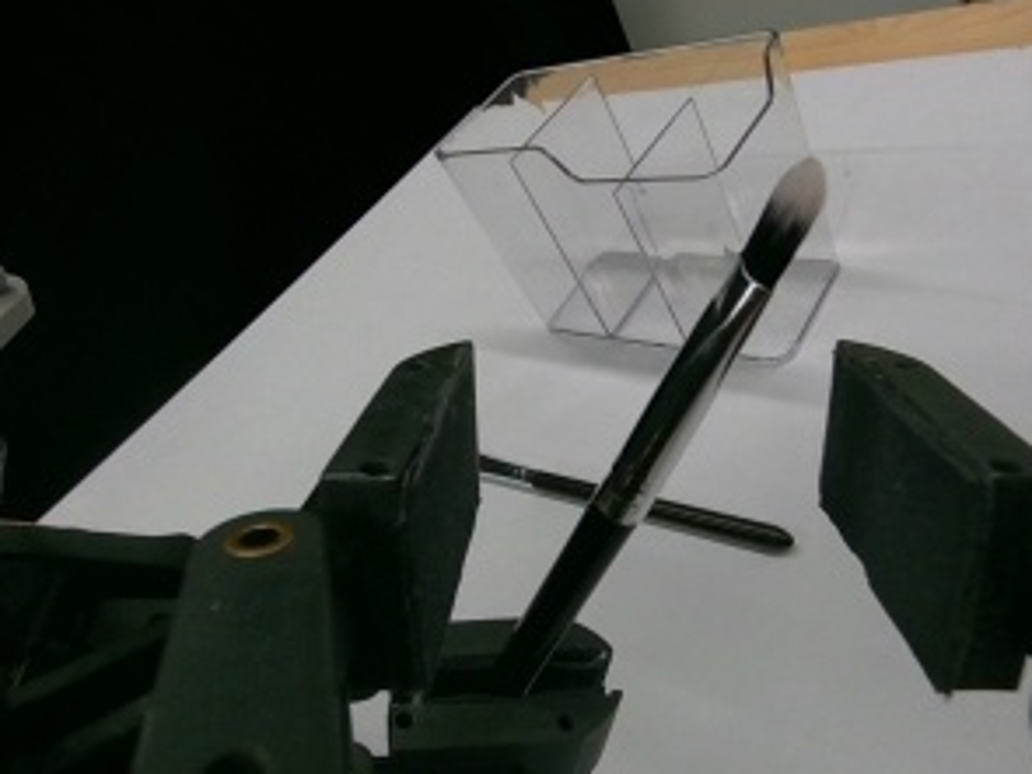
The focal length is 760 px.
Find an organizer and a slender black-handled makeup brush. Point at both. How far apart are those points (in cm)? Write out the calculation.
Organizer: at (620, 183), depth ≈ 25.3 cm
Slender black-handled makeup brush: at (725, 527), depth ≈ 23.9 cm
Gap across the image ≈ 11.5 cm
Depth gap = 25.3 - 23.9 = 1.4 cm
Total distance = sqrt(gap across the image^2 + depth gap^2) = sqrt(11.5^2 + 1.4^2) = 11.6 cm
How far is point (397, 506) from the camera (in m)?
0.07
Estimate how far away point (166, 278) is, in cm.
101.4
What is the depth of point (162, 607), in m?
0.14
